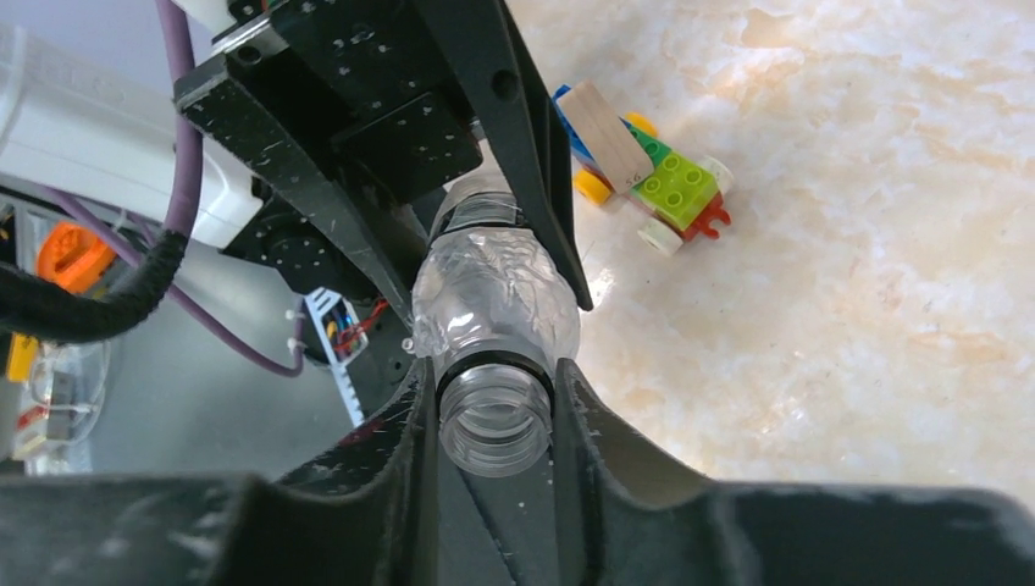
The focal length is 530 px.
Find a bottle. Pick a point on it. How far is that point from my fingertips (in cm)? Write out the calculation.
Where the fingertips would meet: pixel (503, 369), depth ≈ 14.9 cm
Bottle: pixel (493, 298), depth ≈ 14.6 cm
Forward = object depth - fingertip depth = 14.6 - 14.9 = -0.3 cm
Right of the fingertips ≈ -0.3 cm
Down from the fingertips ≈ -2.0 cm
Total distance = sqrt(forward^2 + right^2 + down^2) = sqrt((-0.3)^2 + (-0.3)^2 + (-2.0)^2) = 2.0 cm
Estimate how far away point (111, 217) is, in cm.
61.1
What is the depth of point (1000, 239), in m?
0.261
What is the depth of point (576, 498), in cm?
8.6
